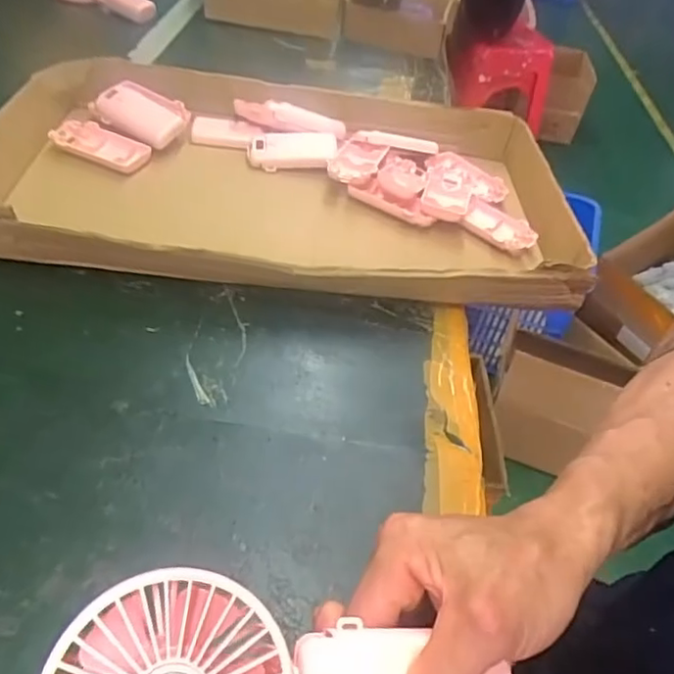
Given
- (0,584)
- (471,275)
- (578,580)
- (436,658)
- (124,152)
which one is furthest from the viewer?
(124,152)

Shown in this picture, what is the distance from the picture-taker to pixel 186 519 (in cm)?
34.7

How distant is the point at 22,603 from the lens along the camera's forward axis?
12.14 inches

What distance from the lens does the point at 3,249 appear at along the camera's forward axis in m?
0.47

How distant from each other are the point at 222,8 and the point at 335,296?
682 millimetres

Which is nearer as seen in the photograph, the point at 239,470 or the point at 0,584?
the point at 0,584

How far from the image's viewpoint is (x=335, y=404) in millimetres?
424

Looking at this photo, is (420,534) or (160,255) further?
(160,255)

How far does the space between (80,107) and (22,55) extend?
0.39 m

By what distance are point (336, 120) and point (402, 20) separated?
0.40 m

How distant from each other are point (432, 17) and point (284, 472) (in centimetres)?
89.7

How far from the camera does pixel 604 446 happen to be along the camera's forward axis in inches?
13.01

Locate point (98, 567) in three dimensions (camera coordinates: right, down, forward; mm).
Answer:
(-128, 124, 323)

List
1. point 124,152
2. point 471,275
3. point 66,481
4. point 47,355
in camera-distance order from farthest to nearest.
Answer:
point 124,152 > point 471,275 > point 47,355 > point 66,481

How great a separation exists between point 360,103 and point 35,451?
516 mm

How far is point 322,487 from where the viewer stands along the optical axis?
0.37 m

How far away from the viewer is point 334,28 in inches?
39.26

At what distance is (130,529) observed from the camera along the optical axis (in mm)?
340

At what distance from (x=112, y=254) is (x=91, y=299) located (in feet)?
0.13

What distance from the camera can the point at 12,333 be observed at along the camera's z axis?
432 mm

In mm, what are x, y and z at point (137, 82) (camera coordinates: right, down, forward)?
(-216, -276, 658)

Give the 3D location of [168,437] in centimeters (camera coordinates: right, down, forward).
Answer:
(-10.8, 6.4, 38.6)

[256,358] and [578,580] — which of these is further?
[256,358]
